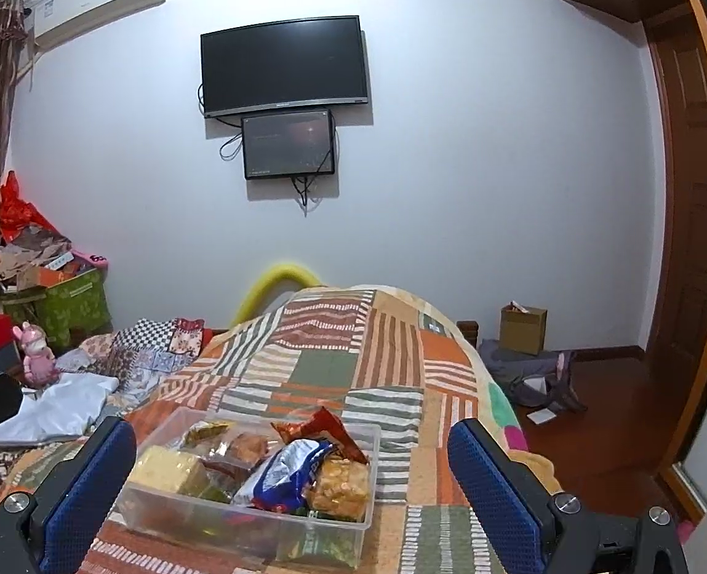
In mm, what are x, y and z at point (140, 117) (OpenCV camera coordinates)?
(-1005, -870, 1535)

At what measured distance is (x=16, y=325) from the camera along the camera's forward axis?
1260mm

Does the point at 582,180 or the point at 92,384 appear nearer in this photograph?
the point at 92,384

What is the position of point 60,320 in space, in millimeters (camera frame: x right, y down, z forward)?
(-1276, 127, 1310)

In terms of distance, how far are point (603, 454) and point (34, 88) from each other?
3412mm

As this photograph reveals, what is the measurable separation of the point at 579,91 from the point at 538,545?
85.74 inches

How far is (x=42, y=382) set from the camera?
866 mm

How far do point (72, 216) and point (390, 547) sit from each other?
2.148 meters

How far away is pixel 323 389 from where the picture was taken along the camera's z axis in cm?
61.8

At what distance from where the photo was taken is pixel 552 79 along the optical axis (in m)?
1.529

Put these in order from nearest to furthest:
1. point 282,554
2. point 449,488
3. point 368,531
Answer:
1. point 282,554
2. point 368,531
3. point 449,488

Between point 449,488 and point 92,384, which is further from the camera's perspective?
point 92,384

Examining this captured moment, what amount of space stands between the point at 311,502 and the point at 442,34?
1.885m

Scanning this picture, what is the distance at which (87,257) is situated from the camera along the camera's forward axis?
1663 mm

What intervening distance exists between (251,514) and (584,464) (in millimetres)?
1413

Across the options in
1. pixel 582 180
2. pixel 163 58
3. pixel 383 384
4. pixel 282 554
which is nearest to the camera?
pixel 282 554

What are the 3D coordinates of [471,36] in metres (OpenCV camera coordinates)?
(0.617, -1.199, 1.483)

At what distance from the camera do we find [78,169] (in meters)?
1.574

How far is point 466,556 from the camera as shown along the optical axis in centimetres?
28.1

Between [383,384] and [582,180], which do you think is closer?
[383,384]

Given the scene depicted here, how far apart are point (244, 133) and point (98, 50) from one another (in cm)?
106.0

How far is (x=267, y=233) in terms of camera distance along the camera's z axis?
1711 mm

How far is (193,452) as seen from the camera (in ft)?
1.087
